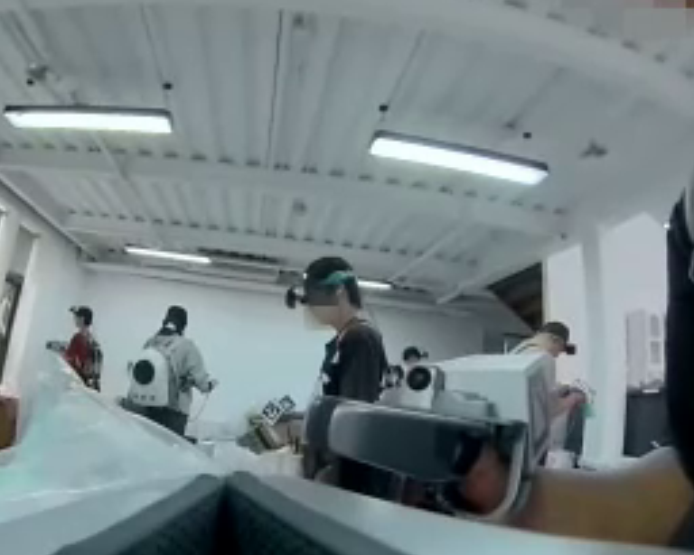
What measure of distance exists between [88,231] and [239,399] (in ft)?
9.105

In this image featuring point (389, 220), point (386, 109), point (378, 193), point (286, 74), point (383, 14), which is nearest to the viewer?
point (383, 14)

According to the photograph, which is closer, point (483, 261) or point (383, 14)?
point (383, 14)

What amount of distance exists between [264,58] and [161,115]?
0.713m

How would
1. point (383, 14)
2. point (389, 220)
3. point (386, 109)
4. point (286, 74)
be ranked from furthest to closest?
point (389, 220) > point (386, 109) > point (286, 74) > point (383, 14)

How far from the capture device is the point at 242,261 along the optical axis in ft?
15.730

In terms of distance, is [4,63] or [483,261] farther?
[483,261]

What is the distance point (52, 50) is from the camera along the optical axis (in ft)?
6.295

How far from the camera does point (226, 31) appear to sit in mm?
2000

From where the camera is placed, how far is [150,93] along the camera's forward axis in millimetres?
2456

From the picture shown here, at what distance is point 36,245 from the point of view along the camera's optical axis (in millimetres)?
3868

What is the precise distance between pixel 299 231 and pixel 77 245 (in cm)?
283.6

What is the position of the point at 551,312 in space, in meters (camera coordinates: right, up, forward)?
(2.140, -0.355, 4.301)

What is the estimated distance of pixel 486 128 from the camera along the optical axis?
9.526 feet

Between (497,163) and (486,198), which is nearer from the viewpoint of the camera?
(497,163)

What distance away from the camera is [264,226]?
471.9 centimetres

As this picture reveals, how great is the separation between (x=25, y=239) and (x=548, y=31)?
525.1cm

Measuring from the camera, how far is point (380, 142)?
2518 millimetres

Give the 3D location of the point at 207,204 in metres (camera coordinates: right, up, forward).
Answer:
(-1.479, 0.809, 4.196)

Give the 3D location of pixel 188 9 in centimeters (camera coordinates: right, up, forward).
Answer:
(-75.6, 144.2, 182.1)

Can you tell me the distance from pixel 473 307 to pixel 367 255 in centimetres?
160.9

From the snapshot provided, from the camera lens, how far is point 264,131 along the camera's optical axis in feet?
9.757

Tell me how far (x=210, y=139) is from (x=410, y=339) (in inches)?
137.03
